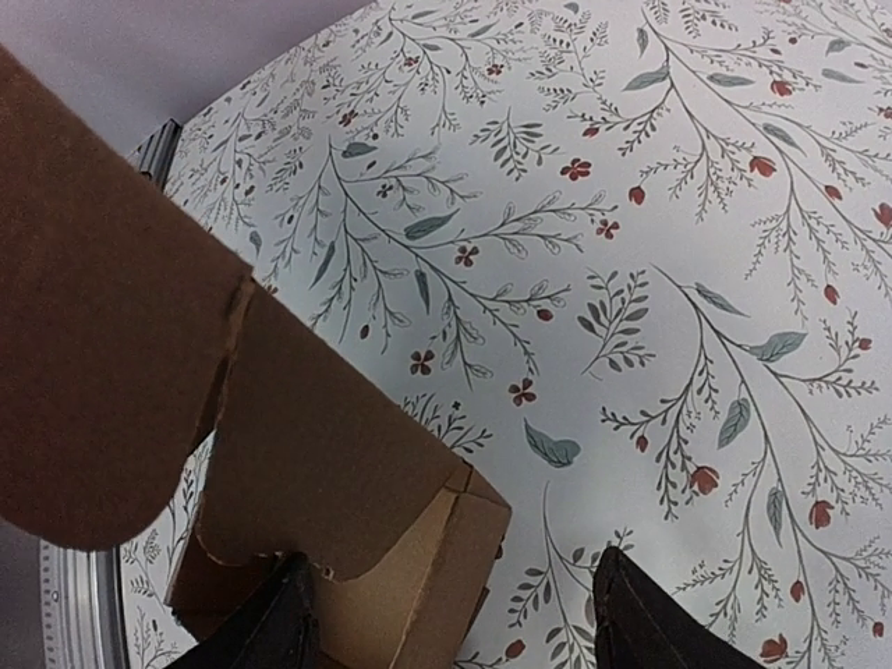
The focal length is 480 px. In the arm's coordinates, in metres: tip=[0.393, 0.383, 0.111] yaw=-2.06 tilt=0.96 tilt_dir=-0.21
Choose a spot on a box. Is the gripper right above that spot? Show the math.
Box: at (94, 379)
Where the gripper would land: (541, 563)
Error right in the picture: about -0.016 m
Error up in the picture: about 0.021 m
Picture right, in the arm's axes = (cos(yaw), sin(yaw)) = (cos(-2.06), sin(-2.06)) = (-0.470, -0.883)
Picture up, in the arm's axes = (-sin(yaw), cos(yaw)) = (0.883, -0.470)
Move = error right * picture right + error up * picture up = -0.016 * (-0.470, -0.883) + 0.021 * (0.883, -0.470) = (0.026, 0.004) m
New position = tip + move = (0.393, 0.383) + (0.026, 0.004) = (0.419, 0.387) m
Length of the move = sqrt(0.026^2 + 0.004^2) = 0.026 m
Lined up (within 0.02 m)? 0.026 >= 0.02, so no
